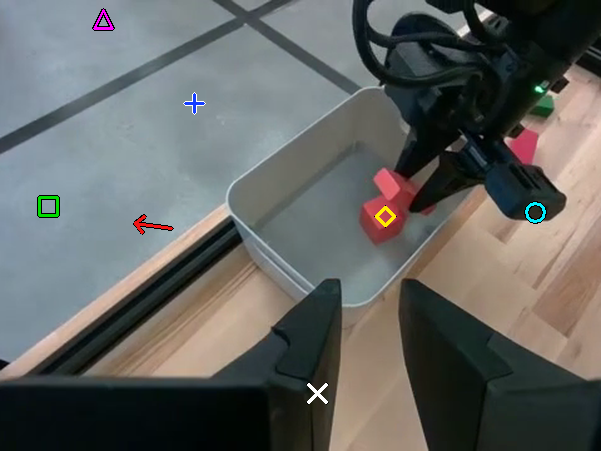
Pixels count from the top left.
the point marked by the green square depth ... 147cm
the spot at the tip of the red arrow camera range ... 143cm
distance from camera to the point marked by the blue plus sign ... 173cm
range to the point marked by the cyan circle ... 24cm
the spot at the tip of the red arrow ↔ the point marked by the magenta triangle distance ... 120cm
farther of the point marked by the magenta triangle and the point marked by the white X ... The point marked by the magenta triangle
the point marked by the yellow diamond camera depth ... 36cm
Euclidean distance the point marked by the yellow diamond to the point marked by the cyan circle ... 14cm
